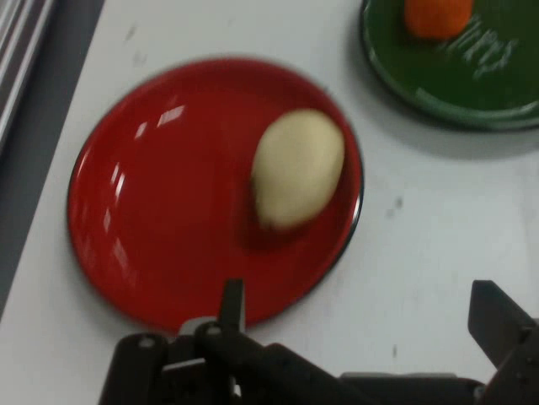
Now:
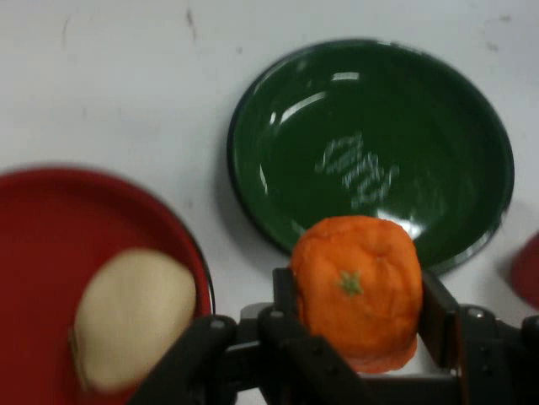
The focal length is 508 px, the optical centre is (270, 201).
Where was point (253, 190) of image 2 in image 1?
[383, 68]
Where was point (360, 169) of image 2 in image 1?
[480, 44]
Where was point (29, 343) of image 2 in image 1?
[209, 202]
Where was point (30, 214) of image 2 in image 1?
[197, 107]
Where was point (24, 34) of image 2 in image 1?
out of view
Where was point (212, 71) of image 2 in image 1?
out of view
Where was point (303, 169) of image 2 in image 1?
[426, 49]
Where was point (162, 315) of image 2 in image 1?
[323, 156]
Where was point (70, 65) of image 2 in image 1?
out of view
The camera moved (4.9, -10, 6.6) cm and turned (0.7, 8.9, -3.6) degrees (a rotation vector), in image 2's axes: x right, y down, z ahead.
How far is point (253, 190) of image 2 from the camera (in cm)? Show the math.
Match in image 1: (383, 68)
Lens distortion: small
Without the rotation = (383, 68) rotated by (-0.7, -8.9, 3.6) degrees = (310, 82)
Shift in y = 82 − 190 = -108 px
Pixels from centre = 82 − 201 = -119 px
Depth = (focal length × move down − pixels from centre × move ahead) / shift = (508 × (-10) − (-119) × 6.6) / (-108) = (-5080 − (-785.4)) / (-108) = -4294.6 / (-108) = 39.8 cm
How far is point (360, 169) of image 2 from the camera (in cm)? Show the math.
Match in image 1: (480, 44)
Lens distortion: small
Without the rotation = (480, 44) rotated by (-0.7, -8.9, 3.6) degrees = (401, 69)
Shift in y = 69 − 169 = -100 px
Pixels from centre = 69 − 201 = -132 px
Depth = (focal length × move down − pixels from centre × move ahead) / shift = (508 × (-10) − (-132) × 6.6) / (-100) = (-5080 − (-871.2)) / (-100) = -4208.8 / (-100) = 42.1 cm
